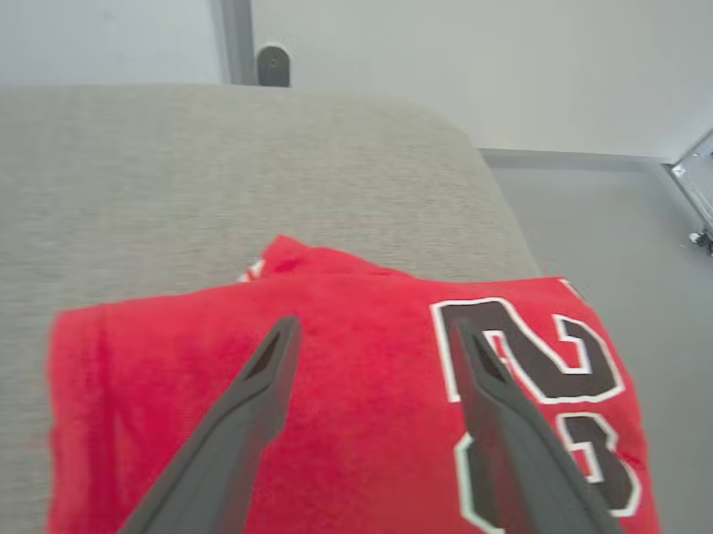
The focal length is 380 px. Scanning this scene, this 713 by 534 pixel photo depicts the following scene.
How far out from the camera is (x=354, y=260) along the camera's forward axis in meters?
0.219

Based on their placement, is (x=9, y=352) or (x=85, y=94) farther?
(x=85, y=94)

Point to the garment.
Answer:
(354, 386)

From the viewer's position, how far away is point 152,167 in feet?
0.831

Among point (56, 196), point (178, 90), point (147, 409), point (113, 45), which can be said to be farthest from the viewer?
point (113, 45)

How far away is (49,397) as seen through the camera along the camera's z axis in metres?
0.169

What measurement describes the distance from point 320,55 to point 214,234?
1.301 ft

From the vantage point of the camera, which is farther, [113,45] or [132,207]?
[113,45]

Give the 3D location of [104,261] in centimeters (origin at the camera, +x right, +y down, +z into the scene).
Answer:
(-13.6, -0.3, 20.8)

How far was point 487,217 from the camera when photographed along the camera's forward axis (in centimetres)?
28.9

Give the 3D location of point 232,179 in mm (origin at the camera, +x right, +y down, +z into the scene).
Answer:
(-84, -60, 260)

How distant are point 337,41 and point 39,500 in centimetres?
54.3

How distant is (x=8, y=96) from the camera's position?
27.6cm

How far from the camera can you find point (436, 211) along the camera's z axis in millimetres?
280

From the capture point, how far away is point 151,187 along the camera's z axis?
0.244m

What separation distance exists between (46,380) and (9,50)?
426 millimetres

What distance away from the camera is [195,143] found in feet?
0.902

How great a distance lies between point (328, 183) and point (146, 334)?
0.525 ft
